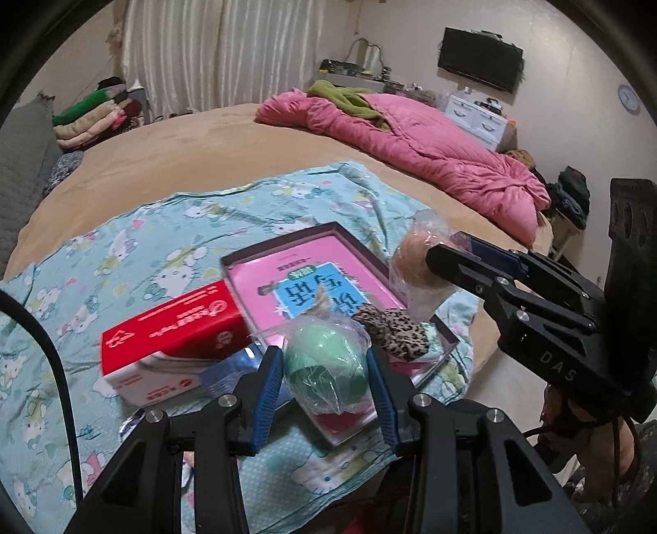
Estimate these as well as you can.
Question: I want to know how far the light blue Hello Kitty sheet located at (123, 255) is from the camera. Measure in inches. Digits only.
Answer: 15.0

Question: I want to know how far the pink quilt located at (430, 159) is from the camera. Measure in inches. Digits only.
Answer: 27.2

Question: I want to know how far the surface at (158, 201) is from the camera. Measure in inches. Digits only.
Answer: 19.3

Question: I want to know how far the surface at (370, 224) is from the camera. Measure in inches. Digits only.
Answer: 18.8

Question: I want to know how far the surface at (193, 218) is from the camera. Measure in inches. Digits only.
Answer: 18.5

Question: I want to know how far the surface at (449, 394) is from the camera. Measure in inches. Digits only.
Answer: 11.6

